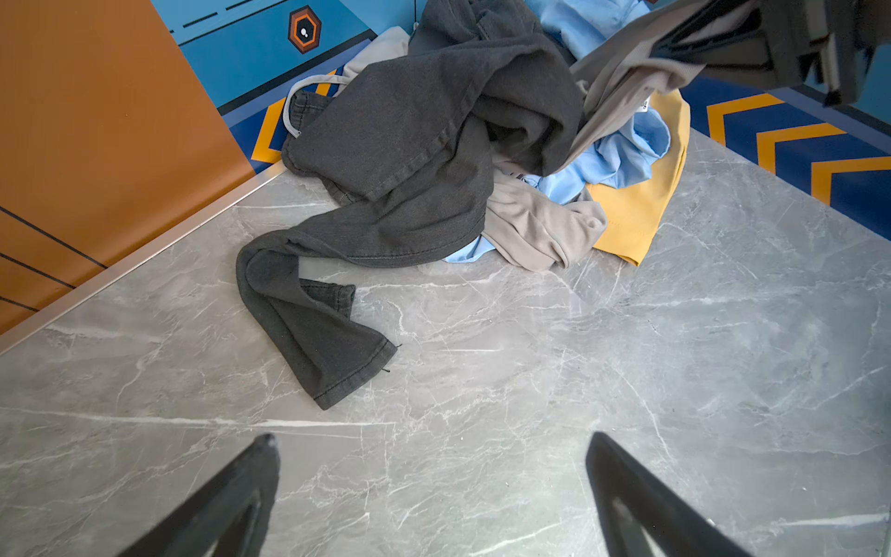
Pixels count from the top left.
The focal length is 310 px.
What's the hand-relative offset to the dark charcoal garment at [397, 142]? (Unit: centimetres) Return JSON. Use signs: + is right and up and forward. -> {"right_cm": -4, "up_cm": 5, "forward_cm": 34}
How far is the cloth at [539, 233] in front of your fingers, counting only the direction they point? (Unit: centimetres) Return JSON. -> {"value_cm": 27}
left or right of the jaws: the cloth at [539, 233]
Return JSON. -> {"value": "right"}
